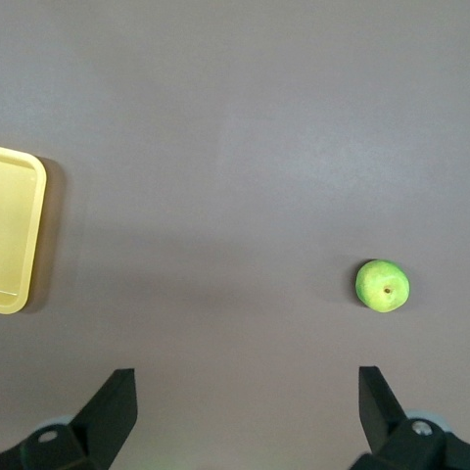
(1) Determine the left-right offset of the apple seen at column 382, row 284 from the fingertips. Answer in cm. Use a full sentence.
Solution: Laterally, the apple seen at column 382, row 284 lies away from the gripper tips by 18.0 centimeters to the right.
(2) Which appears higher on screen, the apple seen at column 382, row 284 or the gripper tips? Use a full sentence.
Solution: In the picture, the apple seen at column 382, row 284 appears higher than the gripper tips.
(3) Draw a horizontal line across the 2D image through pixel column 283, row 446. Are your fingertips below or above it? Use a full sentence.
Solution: The fingertips appear above pixel column 283, row 446 in the 2D image.
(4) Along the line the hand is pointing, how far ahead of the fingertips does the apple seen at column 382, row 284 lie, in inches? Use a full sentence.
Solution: Looking down the gripper's axis, the fingertips are behind the apple seen at column 382, row 284 by 15.9 inches.
